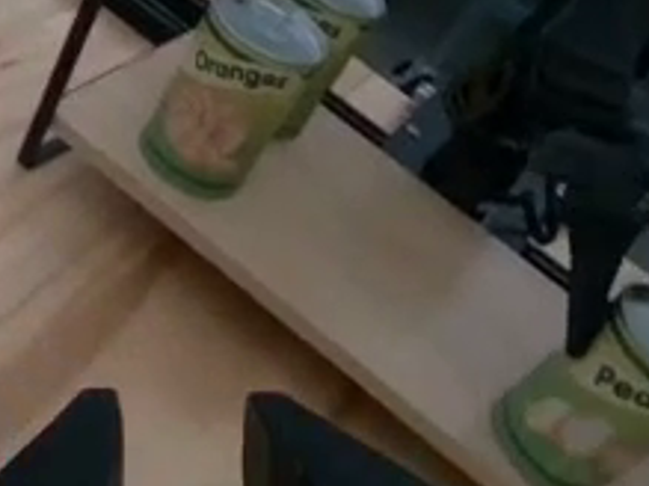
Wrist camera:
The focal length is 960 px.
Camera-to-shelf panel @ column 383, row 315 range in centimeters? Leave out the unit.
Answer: 56.3
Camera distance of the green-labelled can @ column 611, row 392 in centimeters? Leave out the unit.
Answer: 49.8
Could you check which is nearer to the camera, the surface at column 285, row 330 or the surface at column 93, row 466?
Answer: surface at column 93, row 466
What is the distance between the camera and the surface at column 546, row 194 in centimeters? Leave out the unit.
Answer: 70.1
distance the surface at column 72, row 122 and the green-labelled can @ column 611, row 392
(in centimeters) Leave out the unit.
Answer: 31.5
